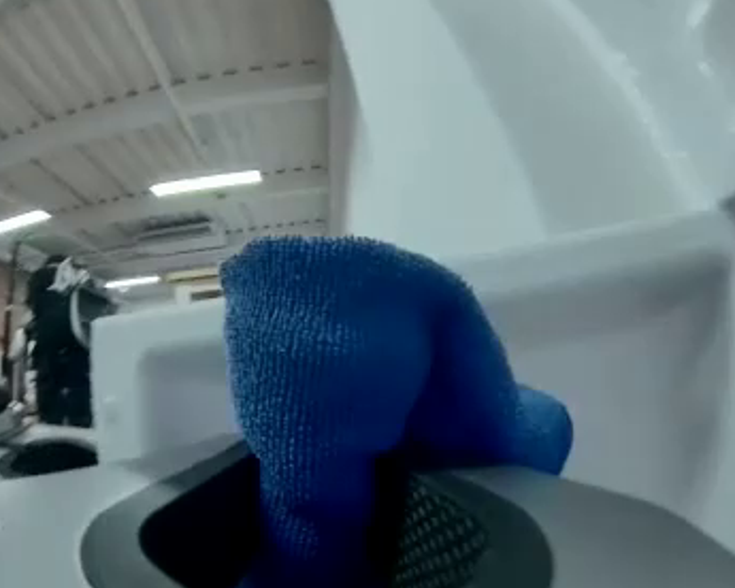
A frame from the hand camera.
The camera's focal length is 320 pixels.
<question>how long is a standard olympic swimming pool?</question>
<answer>50 metres</answer>
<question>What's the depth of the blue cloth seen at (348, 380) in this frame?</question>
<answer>~7.7 centimeters</answer>
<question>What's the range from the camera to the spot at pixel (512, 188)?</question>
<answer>~31.2 centimeters</answer>
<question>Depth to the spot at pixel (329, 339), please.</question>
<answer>~7.7 centimeters</answer>
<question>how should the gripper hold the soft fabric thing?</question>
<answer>pinch it firmly, it's soft</answer>
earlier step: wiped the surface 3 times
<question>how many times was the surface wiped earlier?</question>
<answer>3 times</answer>
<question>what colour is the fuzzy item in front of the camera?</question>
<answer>it's blue.</answer>
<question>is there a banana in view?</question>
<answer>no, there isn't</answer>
